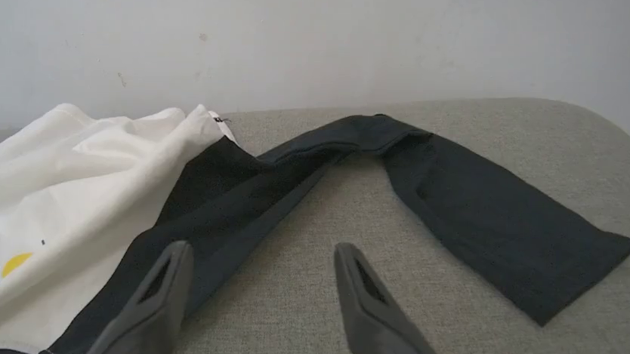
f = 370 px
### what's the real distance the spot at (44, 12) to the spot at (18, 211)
319 millimetres.

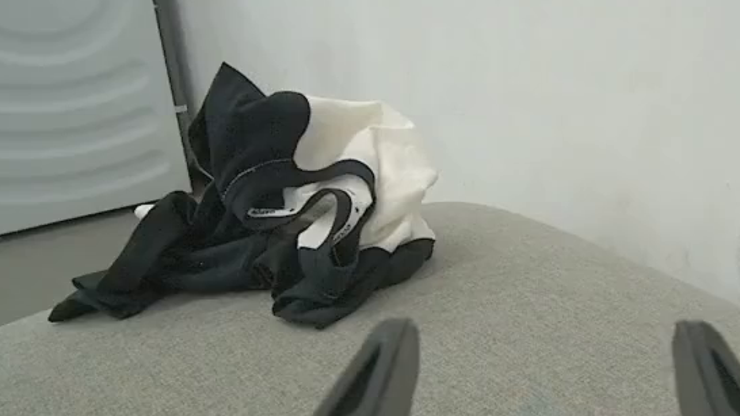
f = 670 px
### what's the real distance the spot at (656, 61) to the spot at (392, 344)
567 millimetres.

